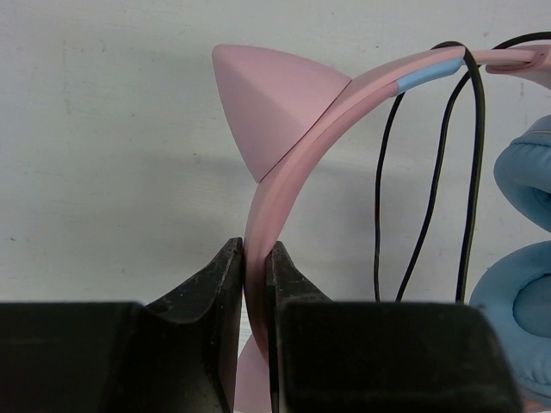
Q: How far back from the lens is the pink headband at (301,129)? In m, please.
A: Looks like 0.105 m.
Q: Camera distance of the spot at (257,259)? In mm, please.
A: The spot at (257,259) sits about 124 mm away.
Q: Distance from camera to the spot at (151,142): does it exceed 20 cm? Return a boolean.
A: True
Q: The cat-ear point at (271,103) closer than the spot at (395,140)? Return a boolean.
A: True
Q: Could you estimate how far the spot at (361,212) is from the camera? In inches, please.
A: I'd estimate 12.9 in.
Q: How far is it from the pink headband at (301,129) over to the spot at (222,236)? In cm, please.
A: About 21.6 cm, straight-line.
